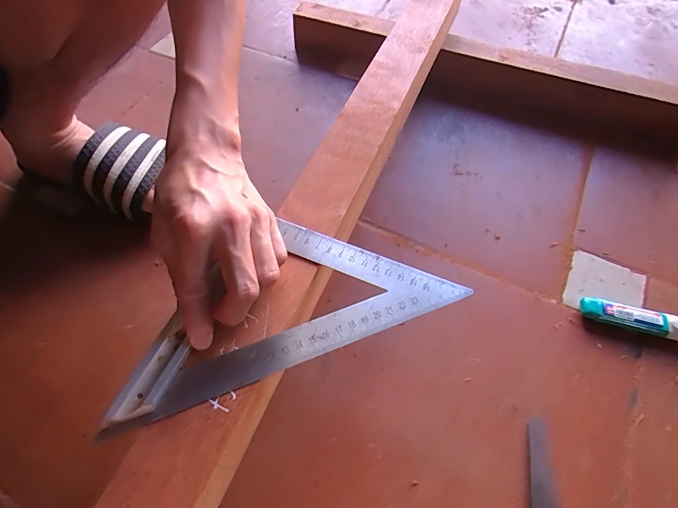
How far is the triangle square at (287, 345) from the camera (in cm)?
28.7
